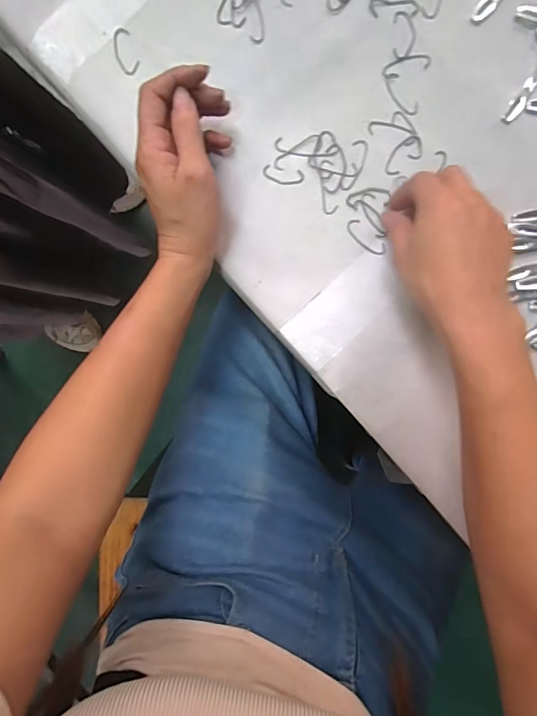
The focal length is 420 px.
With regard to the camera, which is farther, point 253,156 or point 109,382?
point 253,156

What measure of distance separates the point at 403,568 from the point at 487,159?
411mm

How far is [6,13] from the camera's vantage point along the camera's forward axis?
338 mm

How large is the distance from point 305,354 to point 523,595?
0.696 feet

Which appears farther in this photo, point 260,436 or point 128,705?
point 260,436

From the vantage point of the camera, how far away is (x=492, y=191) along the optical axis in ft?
1.11

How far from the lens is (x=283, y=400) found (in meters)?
0.48

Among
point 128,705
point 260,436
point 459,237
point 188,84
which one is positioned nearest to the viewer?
point 128,705

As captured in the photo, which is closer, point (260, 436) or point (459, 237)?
point (459, 237)

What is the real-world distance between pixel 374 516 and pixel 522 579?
234 mm

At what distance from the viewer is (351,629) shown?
343 millimetres

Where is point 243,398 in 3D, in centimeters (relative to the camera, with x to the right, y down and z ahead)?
(-2.6, 4.3, 45.1)

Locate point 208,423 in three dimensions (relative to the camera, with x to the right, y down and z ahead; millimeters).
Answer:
(-61, 67, 437)

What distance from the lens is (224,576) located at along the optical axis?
1.225 ft

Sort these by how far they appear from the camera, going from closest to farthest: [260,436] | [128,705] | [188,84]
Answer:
[128,705], [188,84], [260,436]

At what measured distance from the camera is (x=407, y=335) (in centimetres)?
34.0

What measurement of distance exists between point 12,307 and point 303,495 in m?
0.52

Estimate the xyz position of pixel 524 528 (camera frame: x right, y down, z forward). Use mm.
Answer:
(151, 101, 252)

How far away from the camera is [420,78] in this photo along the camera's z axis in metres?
0.33

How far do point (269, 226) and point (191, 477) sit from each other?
24.9 centimetres

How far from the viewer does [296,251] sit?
34.5cm

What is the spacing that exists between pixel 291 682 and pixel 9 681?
0.20 meters

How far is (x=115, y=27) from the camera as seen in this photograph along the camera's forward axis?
33.7 centimetres
